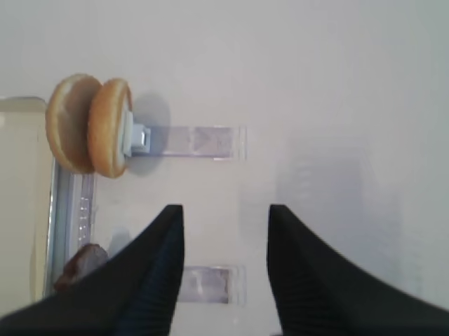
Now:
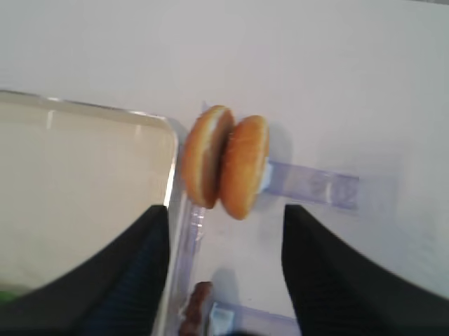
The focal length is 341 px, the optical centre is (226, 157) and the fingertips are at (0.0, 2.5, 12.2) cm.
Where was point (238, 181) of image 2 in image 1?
[96, 136]
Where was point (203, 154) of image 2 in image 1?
[58, 115]
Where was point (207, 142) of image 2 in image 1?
[61, 104]
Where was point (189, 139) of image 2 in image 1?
[48, 107]
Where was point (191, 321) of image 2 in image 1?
[66, 274]
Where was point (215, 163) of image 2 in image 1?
[77, 125]
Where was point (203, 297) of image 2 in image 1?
[81, 255]
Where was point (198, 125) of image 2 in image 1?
[55, 92]
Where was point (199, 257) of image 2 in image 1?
[95, 228]
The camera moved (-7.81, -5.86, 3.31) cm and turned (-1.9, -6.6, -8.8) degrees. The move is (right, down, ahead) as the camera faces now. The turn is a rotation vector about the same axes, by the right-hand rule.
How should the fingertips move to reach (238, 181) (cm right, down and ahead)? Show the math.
Match in image 1: (96, 136)
Lens distortion: small
Corrected for the turn = (96, 136) rotated by (1.9, 6.6, 8.8) degrees = (144, 110)
Disparity in x = 144 − 238 = -94 px
Pixels from centre = 144 − 226 = -82 px
Depth = (focal length × move right − pixels from centre × move ahead) ÷ disparity = (341 × (-7.81) − (-82) × 3.31) ÷ (-94) = (-2663.21 − (-271.42)) ÷ (-94) = -2391.79 ÷ (-94) = 25.4 cm
Right of the camera = (x − centre x) × depth ÷ focal length = (238 − 226) × 25.4 ÷ 341 = 0.9 cm
Down from the camera = (y − centre y) × depth ÷ focal length = (181 − 157) × 25.4 ÷ 341 = 1.8 cm
From the fingertips = (right, down, depth) − fingertips = (0.9, 1.8, 25.4) − (0.0, 2.5, 12.2) = (0.9, -0.7, 13.2) cm
Is that point where the fingertips would close? no
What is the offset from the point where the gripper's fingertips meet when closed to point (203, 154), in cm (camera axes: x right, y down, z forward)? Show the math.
Match in image 1: (58, 115)
Lens distortion: small
Corrected for the turn = (58, 115) rotated by (1.9, 6.6, 8.8) degrees = (112, 84)
Disparity in x = 112 − 203 = -91 px
Pixels from centre = 112 − 226 = -114 px
Depth = (focal length × move right − pixels from centre × move ahead) ÷ disparity = (341 × (-7.81) − (-114) × 3.31) ÷ (-91) = (-2663.21 − (-377.34)) ÷ (-91) = -2285.87 ÷ (-91) = 25.1 cm
Right of the camera = (x − centre x) × depth ÷ focal length = (203 − 226) × 25.1 ÷ 341 = -1.7 cm
Down from the camera = (y − centre y) × depth ÷ focal length = (154 − 157) × 25.1 ÷ 341 = -0.2 cm
From the fingertips = (right, down, depth) − fingertips = (-1.7, -0.2, 25.1) − (0.0, 2.5, 12.2) = (-1.7, -2.7, 12.9) cm
Is that point where the fingertips would close? no
